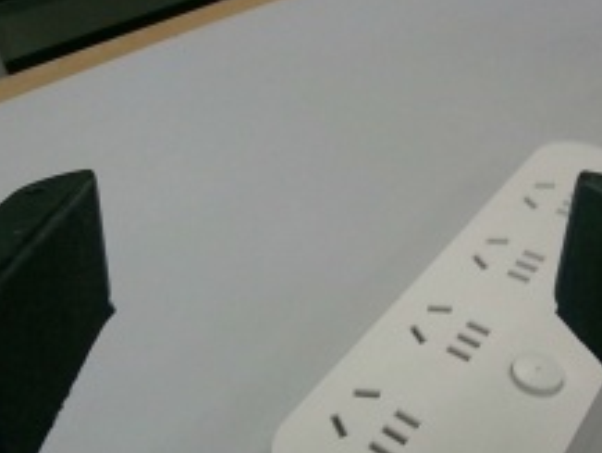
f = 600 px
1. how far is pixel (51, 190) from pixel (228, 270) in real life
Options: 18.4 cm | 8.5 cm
18.4 cm
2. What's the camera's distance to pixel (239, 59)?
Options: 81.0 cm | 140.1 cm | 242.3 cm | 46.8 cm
46.8 cm
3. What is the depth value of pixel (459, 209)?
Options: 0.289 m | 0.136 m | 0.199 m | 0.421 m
0.289 m
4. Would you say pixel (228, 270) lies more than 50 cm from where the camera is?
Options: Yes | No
No
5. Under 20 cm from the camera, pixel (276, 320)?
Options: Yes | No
No
